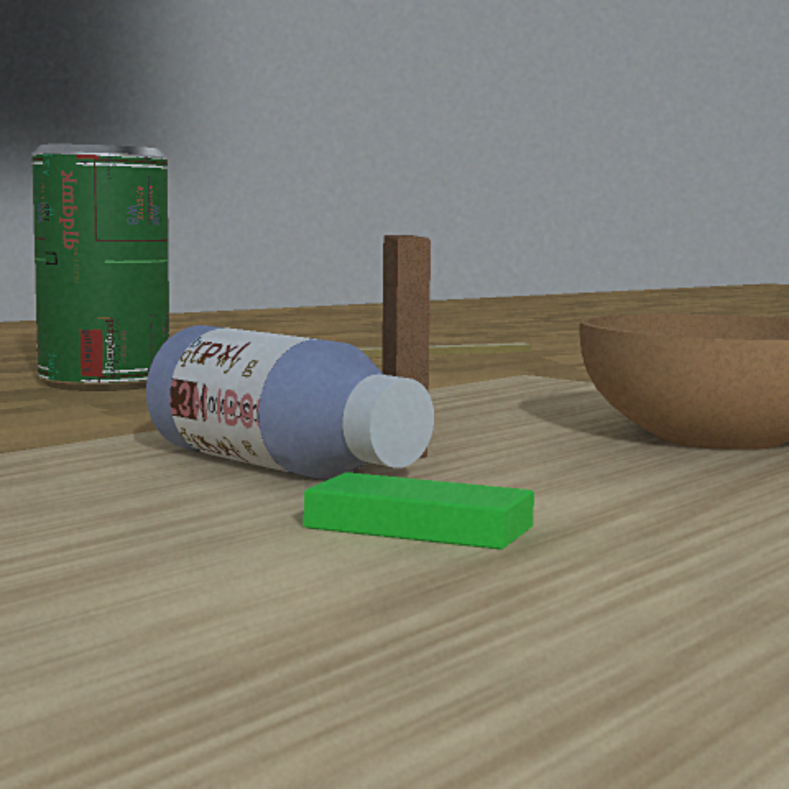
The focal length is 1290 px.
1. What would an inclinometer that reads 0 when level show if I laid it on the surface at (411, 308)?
90°
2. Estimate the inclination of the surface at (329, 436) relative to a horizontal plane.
73°
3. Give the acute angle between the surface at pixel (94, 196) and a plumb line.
0°
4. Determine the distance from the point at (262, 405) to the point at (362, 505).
3.1 in
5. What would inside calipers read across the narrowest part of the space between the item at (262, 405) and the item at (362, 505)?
0.6 in
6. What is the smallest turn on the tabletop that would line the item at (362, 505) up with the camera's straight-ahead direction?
67°
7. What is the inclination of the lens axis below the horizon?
8°
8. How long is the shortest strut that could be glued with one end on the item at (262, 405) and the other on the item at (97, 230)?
6.3 in
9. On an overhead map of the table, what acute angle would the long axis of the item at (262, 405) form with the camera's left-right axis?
45°
